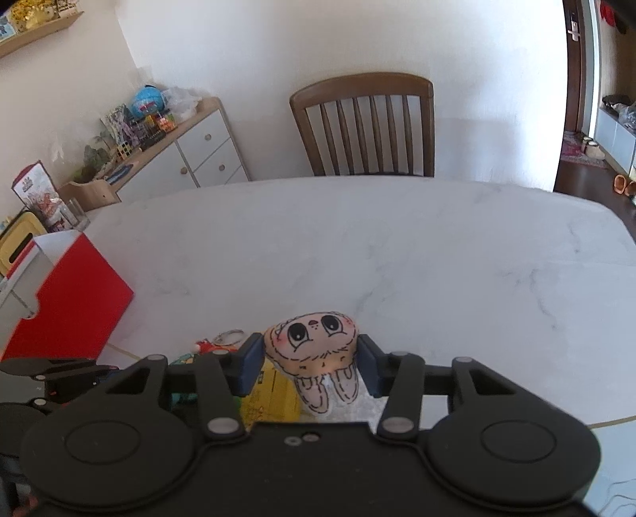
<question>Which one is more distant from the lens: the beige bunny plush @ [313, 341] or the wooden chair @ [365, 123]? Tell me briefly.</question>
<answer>the wooden chair</answer>
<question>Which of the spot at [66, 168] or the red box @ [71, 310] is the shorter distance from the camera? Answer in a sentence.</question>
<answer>That would be the red box @ [71, 310].</answer>
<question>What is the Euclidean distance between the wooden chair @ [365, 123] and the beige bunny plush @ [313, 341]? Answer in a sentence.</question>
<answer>I'd say 93.9cm.</answer>
